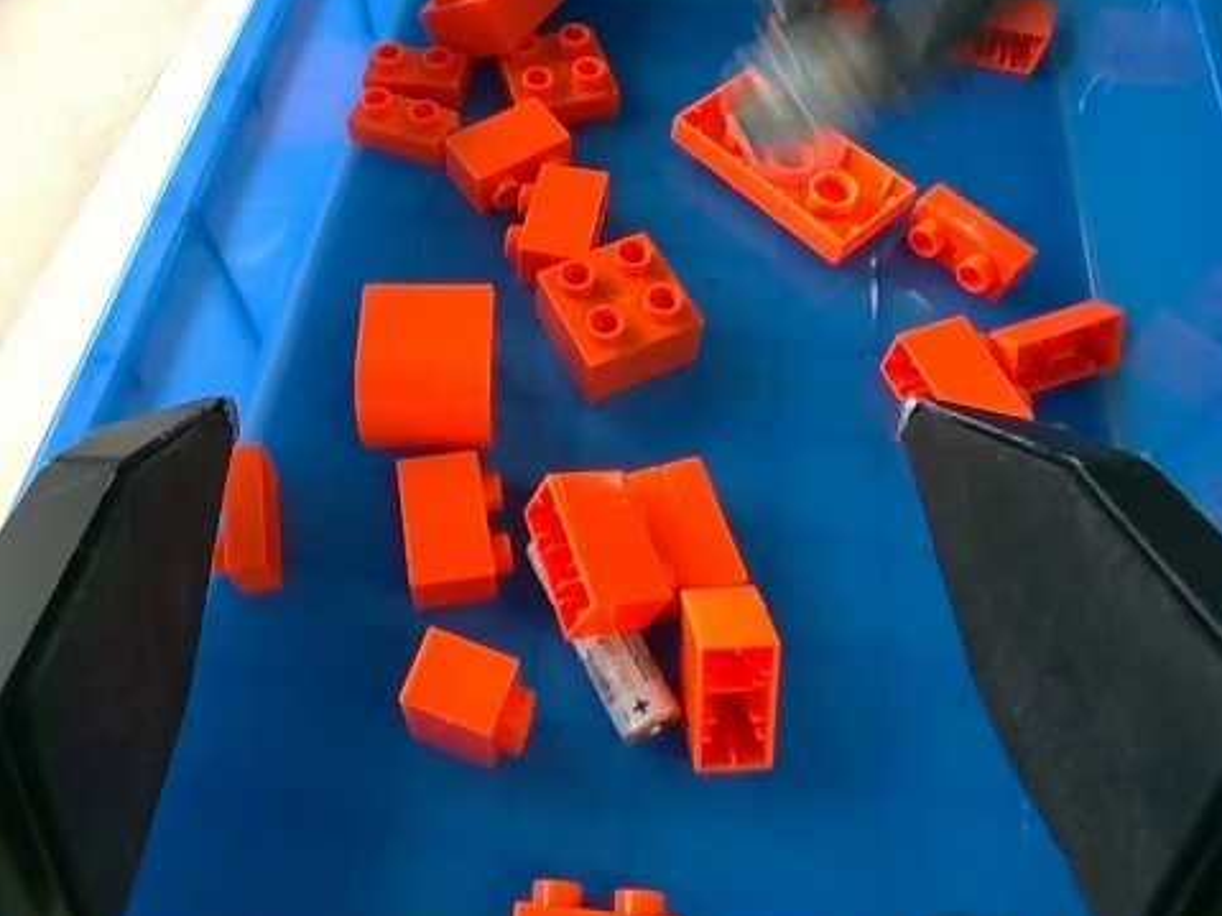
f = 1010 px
### Find the true width of the orange brick located at <616, 310>. Roughly is fine.
roughly 3cm

### Given the blue bin located at <1154, 149> and the battery located at <621, 667>, return the one closer to the camera.
the battery

